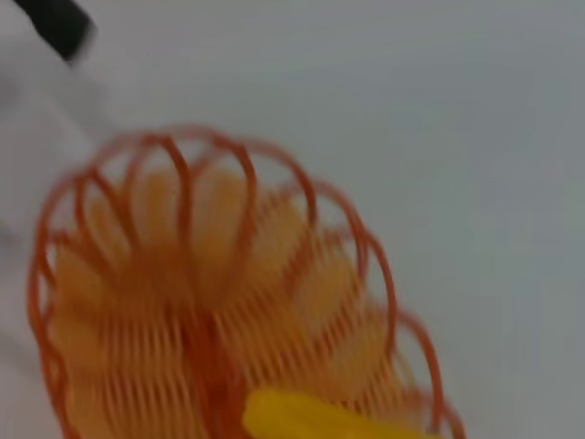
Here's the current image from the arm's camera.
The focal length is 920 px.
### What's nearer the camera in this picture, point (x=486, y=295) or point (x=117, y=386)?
point (x=117, y=386)

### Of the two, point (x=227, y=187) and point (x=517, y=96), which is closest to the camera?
point (x=227, y=187)

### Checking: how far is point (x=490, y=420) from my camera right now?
~34.4 cm

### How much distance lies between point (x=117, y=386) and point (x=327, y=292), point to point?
~8.2 cm

